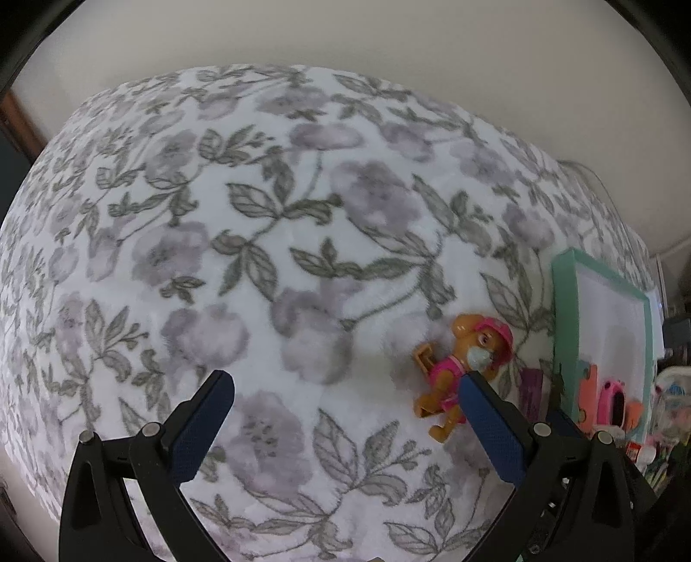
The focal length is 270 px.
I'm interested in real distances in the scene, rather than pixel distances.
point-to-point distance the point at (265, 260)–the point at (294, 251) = 2 cm
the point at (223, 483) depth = 13 cm
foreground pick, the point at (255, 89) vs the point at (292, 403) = the point at (292, 403)
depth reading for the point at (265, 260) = 17 cm
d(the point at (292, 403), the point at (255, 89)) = 32 cm
